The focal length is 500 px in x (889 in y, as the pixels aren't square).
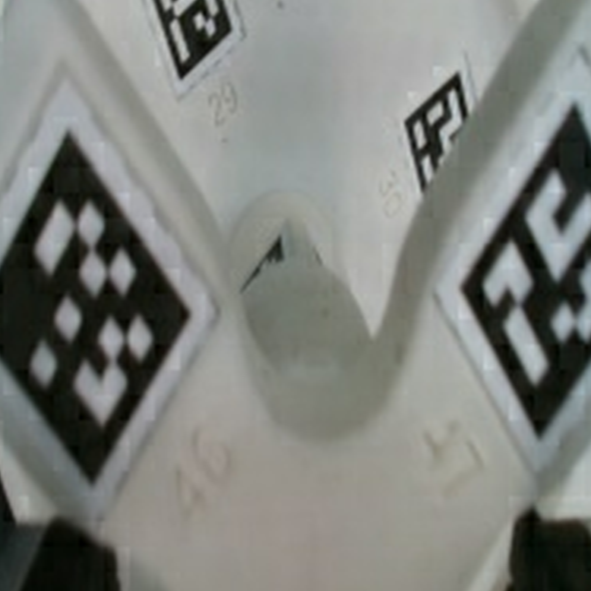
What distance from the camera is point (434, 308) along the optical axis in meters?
0.069

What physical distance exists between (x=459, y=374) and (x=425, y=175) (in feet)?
0.374

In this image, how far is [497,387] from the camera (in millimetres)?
72

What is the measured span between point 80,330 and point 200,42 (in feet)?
0.361

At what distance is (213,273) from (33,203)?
0.023 meters

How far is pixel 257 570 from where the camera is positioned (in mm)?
74

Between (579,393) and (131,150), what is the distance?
0.214 feet

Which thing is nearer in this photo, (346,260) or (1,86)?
(1,86)

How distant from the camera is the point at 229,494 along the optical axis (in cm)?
7.2

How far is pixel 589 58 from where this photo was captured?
0.214ft

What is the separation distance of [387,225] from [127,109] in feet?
0.429

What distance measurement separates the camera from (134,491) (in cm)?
6.6

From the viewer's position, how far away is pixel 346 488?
0.073 metres

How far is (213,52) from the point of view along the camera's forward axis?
0.539ft

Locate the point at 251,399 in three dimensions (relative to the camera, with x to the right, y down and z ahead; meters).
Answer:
(-0.006, 0.008, 0.069)

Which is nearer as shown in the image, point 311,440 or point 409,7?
point 311,440

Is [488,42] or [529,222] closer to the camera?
[529,222]

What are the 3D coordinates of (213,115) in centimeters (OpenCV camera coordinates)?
(-2.8, -3.4, 16.8)

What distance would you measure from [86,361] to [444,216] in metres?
0.050

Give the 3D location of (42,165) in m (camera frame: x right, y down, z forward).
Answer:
(-0.031, -0.009, 0.061)

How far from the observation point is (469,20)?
0.169m
